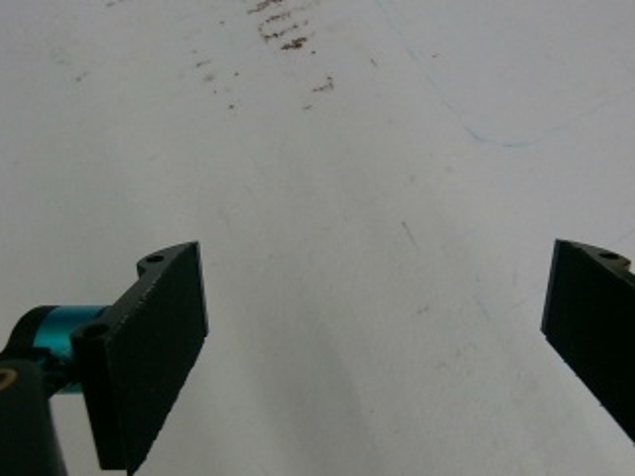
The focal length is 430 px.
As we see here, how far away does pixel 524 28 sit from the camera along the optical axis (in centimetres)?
27.4

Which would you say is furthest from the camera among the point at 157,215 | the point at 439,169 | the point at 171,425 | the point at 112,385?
the point at 439,169

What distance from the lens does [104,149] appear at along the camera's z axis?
0.22m

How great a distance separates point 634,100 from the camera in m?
0.26

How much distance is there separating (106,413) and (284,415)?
140 mm

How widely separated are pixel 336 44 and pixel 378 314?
0.16m

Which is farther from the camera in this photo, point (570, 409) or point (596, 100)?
point (596, 100)

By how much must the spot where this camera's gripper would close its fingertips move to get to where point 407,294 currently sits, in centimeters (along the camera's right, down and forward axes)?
(3.4, 2.0, 10.3)

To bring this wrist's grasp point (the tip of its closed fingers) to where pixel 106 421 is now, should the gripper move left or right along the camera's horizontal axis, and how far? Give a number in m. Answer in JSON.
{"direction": "left", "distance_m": 0.044}

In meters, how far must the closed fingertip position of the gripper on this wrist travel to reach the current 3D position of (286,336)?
0.10

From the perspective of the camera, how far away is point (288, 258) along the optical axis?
0.21 meters

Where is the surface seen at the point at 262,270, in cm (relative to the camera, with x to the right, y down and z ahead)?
(-2.6, 1.6, 21.2)

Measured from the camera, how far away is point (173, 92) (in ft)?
0.78

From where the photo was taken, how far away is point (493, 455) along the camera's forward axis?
0.20 meters

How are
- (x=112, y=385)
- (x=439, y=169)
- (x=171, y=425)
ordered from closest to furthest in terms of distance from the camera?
(x=112, y=385)
(x=171, y=425)
(x=439, y=169)

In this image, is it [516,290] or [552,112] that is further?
[552,112]

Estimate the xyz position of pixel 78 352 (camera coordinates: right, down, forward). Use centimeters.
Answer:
(-3.5, 1.7, 6.4)

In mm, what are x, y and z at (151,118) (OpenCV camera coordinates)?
(-88, -64, 231)

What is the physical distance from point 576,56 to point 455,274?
173mm

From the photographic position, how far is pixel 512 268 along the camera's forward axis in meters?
0.22

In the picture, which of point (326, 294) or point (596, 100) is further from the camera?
point (596, 100)

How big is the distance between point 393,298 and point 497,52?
0.17m

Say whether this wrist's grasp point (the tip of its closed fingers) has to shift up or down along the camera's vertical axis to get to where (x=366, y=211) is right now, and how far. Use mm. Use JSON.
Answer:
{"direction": "up", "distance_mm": 23}

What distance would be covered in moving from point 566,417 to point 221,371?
0.17 m

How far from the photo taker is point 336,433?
7.60 inches

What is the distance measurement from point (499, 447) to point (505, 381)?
3.0cm

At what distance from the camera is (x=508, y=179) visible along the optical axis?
0.24 meters
